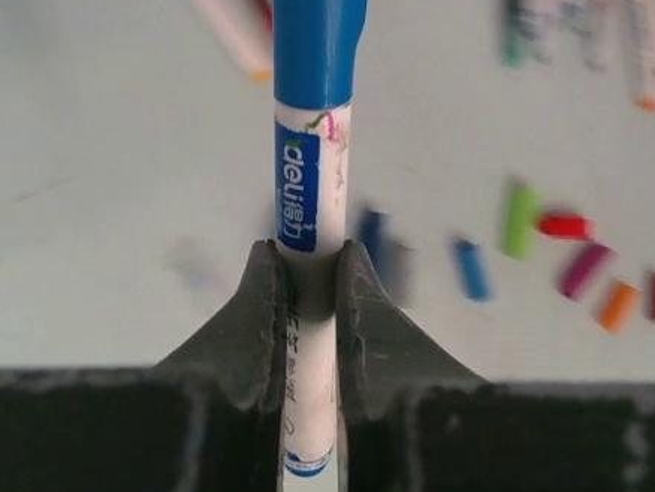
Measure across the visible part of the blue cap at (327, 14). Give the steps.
Physical span ≈ 1.6 cm
Edge pixels: (274, 14), (365, 14)
Span in pixels = 365 − 274 = 91 px
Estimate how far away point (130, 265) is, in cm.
27.4
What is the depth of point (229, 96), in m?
0.297
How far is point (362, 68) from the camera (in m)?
0.330
